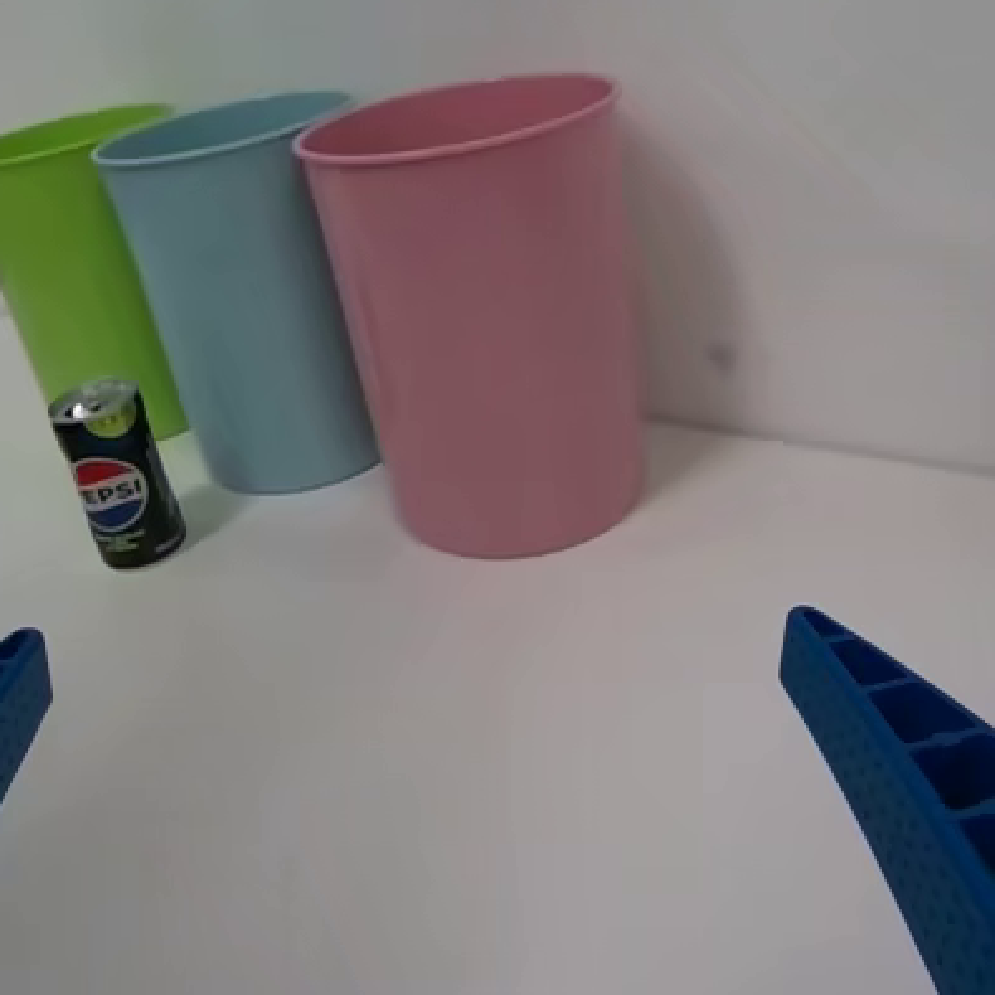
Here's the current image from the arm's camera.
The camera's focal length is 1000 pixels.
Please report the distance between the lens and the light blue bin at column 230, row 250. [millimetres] Depth: 556 mm.
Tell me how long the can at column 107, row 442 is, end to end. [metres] 0.111 m, roughly.
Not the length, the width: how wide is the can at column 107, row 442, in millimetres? I'd say 48 mm.
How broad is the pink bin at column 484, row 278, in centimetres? Maybe 14.5 cm.
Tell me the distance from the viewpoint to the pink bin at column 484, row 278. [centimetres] It's 45.2 cm away.
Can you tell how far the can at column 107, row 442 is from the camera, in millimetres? The can at column 107, row 442 sits about 546 mm away.
